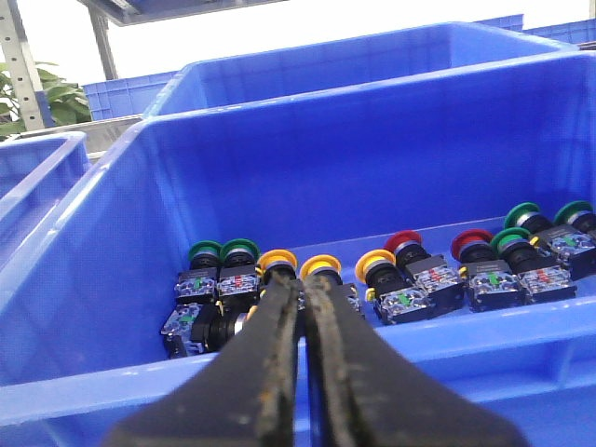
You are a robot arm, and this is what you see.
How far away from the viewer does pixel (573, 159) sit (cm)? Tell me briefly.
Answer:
I'd say 44.9 centimetres.
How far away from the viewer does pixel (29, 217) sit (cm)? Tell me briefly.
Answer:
I'd say 30.7 centimetres.
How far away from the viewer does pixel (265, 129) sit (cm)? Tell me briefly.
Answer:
I'd say 42.5 centimetres.
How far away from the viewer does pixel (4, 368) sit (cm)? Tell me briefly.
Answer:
I'd say 18.4 centimetres.
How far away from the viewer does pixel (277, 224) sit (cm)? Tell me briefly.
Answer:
I'd say 46.9 centimetres.
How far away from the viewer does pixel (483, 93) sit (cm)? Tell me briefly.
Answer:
I'd say 42.2 centimetres.
